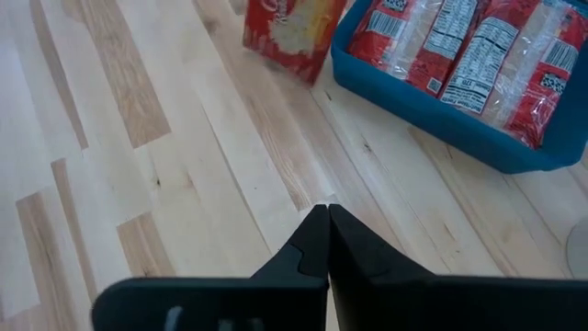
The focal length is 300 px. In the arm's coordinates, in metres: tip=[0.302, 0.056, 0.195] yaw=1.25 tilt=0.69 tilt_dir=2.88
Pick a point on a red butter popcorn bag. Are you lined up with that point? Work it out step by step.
Red butter popcorn bag: at (290, 26)
Going straight down, the gripper lands at: (317, 249)
Offset right in the image: about -0.025 m
Offset up in the image: about 0.232 m
Image right, in the arm's axes = (cos(yaw), sin(yaw)) = (cos(1.25), sin(1.25)) = (0.315, 0.949)
Image up, in the arm's axes = (-sin(yaw), cos(yaw)) = (-0.949, 0.315)
Move = offset right * image right + offset up * image up = -0.025 * (0.315, 0.949) + 0.232 * (-0.949, 0.315) = (-0.228, 0.049) m
Goal = tip + move = (0.302, 0.056) + (-0.228, 0.049) = (0.074, 0.105) m
Distance to move = sqrt((-0.228)^2 + 0.049^2) = 0.233 m
Lined up (within 0.02 m)? 0.233 >= 0.02, so no
